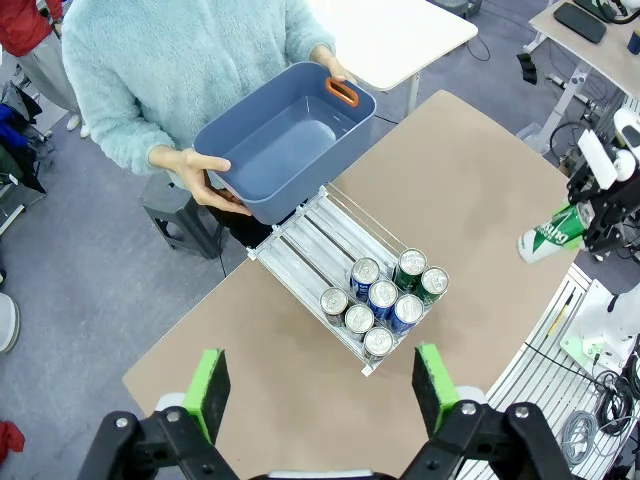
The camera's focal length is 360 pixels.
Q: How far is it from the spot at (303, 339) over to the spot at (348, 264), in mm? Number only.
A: 190
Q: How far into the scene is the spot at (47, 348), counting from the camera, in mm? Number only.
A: 1615
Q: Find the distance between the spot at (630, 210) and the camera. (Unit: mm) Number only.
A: 351
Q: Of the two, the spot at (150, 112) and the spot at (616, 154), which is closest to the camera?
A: spot at (616, 154)
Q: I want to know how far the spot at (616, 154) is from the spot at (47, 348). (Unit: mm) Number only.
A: 2466
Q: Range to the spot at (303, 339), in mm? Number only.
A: 738
